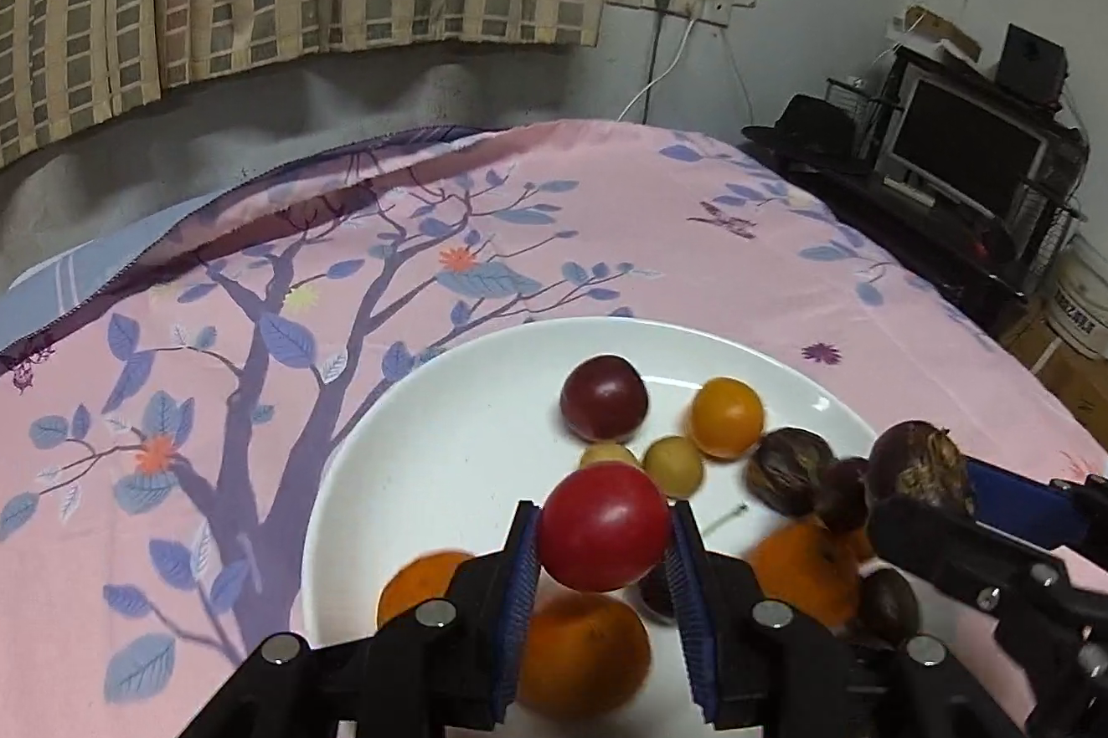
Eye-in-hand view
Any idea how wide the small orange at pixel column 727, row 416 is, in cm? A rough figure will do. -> 3 centimeters.
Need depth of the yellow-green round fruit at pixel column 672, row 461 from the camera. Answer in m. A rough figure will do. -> 0.21 meters.
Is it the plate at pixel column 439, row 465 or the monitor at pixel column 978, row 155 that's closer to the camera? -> The plate.
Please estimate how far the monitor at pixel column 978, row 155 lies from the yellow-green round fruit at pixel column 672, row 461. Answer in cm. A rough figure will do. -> 141 centimeters.
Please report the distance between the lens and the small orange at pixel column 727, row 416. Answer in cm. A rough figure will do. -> 22 centimeters.
